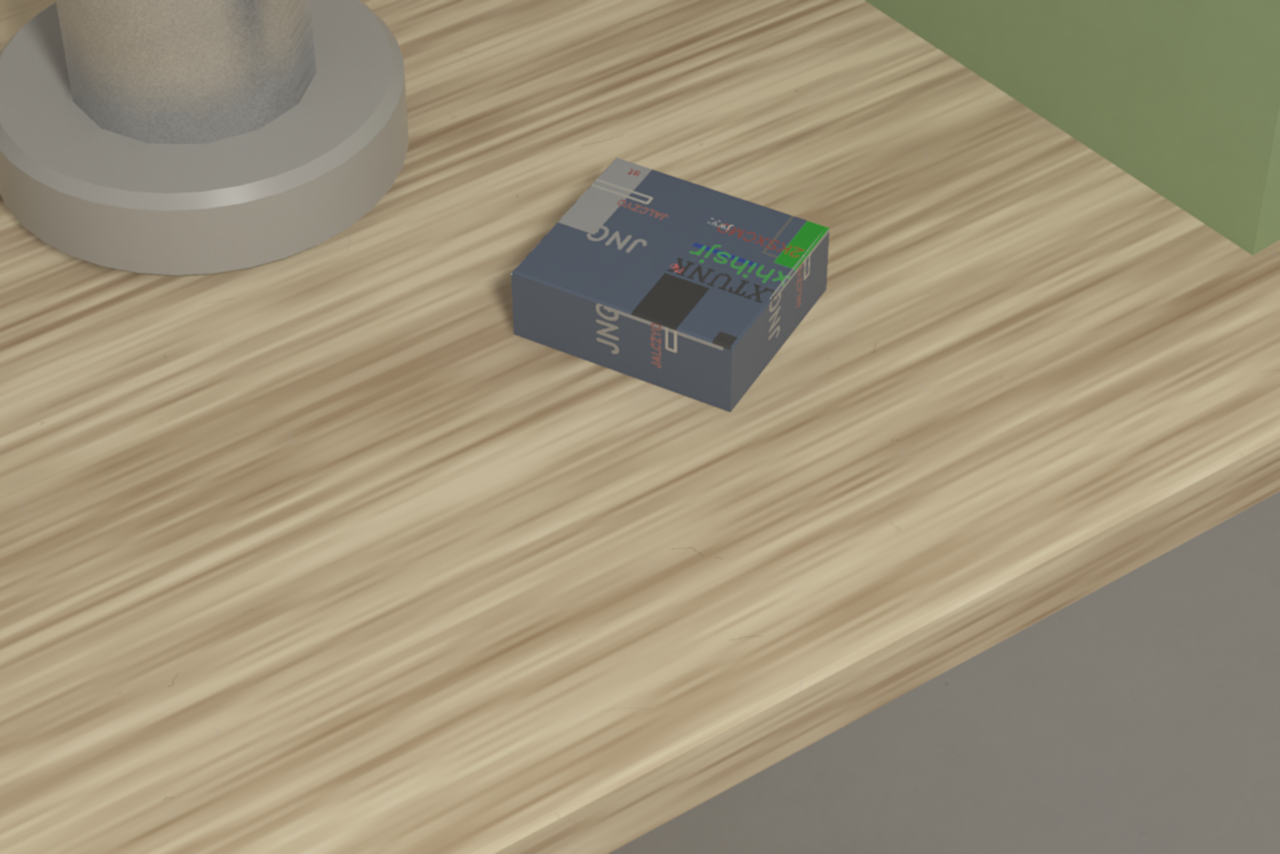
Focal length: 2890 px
**Question:** Straight-line distance, the box at pixel 671,283 to the spot at pixel 233,220? No need to be exact. Spell it out.
**Answer:** fifteen centimetres

**Question:** For this image, is the box at pixel 671,283 less than 170 centimetres away from the camera? Yes or no?
**Answer:** yes

**Question:** Tell me which of the spot at pixel 90,162 and the spot at pixel 1278,758 sits nearer to the lens.
**Answer:** the spot at pixel 90,162

**Question:** Need to know the nearer one: the spot at pixel 1035,808 or the spot at pixel 1263,120.
**Answer:** the spot at pixel 1263,120

**Question:** Quick one: depth of the spot at pixel 630,181? No need to be exact. Spell it out.
**Answer:** ninety-five centimetres

**Question:** Work out how far the spot at pixel 448,297 is from the camera's viewpoint. No need to be exact. Spell it out.
**Answer:** ninety-five centimetres

**Question:** Is it more than 200 centimetres from the camera to the spot at pixel 233,220? Yes or no?
**Answer:** no

